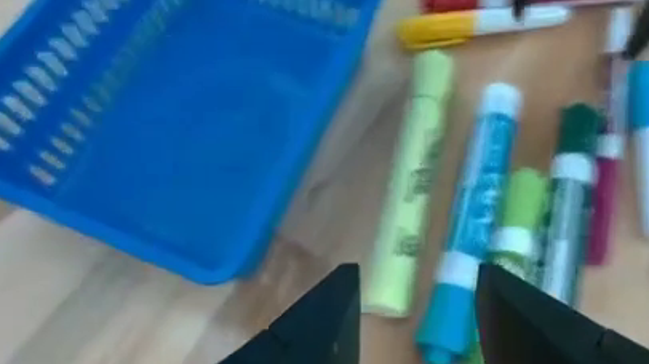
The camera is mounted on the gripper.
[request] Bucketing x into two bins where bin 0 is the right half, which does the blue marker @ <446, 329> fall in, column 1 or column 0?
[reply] Column 0.
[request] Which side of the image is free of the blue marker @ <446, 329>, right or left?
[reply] Left.
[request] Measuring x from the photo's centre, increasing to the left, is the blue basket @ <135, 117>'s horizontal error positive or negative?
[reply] Positive.
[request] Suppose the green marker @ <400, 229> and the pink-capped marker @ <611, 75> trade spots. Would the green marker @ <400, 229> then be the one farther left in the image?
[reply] No.
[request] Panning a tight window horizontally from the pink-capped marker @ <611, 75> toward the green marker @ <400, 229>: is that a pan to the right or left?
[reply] Left.
